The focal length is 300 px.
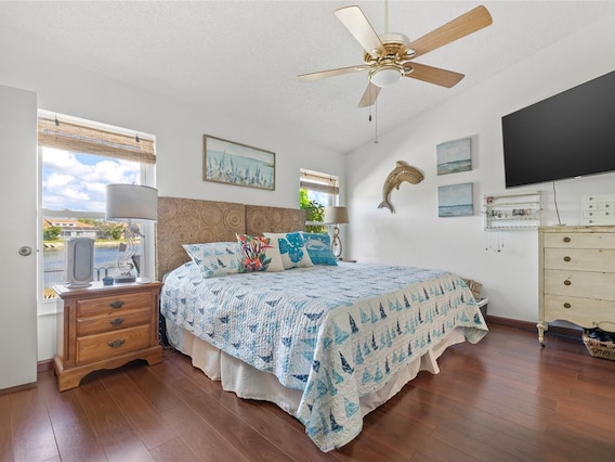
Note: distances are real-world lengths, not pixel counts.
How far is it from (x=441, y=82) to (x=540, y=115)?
4.95 feet

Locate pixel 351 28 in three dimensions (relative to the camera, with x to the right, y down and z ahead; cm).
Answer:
(24, -111, 167)

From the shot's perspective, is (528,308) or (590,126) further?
(528,308)

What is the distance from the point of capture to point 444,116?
398 centimetres

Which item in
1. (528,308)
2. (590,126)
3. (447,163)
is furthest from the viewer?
(447,163)

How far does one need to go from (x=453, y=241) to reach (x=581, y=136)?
1.64 meters

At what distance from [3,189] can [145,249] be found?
45.1 inches

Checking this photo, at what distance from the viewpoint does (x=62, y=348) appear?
6.63ft

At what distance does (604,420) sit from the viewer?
1.70m

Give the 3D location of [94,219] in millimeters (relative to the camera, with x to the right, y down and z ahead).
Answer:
(-1877, -100, 2642)

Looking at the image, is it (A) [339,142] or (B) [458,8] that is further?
(A) [339,142]

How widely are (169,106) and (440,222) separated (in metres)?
3.49

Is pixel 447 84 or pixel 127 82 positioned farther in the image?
pixel 127 82

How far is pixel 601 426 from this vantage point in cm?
164

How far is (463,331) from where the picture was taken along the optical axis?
2823 millimetres

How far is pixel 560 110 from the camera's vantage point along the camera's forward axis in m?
2.85

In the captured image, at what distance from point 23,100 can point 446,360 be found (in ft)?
12.0

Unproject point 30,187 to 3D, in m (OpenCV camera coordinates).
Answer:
(-1.89, -0.30, 2.04)

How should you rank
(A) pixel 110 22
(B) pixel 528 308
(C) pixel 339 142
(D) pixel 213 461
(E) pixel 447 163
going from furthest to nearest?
1. (C) pixel 339 142
2. (E) pixel 447 163
3. (B) pixel 528 308
4. (A) pixel 110 22
5. (D) pixel 213 461

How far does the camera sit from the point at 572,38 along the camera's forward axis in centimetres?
304

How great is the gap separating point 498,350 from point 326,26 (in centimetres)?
315

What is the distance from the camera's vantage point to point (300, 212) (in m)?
4.28

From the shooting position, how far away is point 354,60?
286 centimetres
